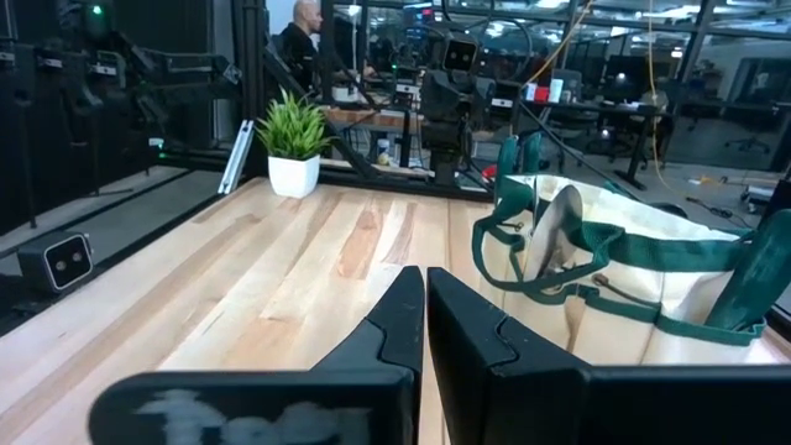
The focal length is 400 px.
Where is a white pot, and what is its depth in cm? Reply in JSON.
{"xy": [292, 173], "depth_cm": 66.3}
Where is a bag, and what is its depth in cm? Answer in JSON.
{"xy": [622, 302], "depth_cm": 24.8}
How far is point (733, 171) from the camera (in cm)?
457.3
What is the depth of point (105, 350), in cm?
31.9
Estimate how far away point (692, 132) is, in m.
4.364
